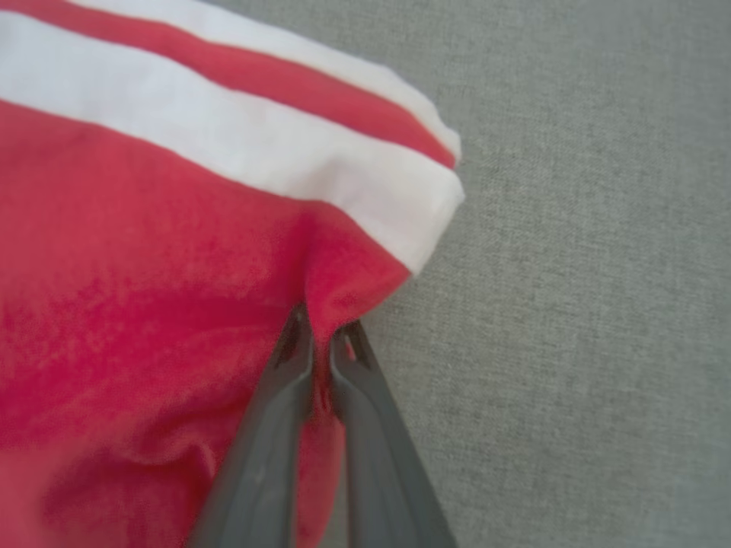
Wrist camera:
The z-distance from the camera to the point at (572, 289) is 0.119 m.
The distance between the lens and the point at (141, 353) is 0.111 m.
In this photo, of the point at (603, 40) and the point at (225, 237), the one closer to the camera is the point at (225, 237).
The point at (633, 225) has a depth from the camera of 0.125 m.
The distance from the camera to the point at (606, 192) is 0.126 m.
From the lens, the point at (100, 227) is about 0.119 m away.
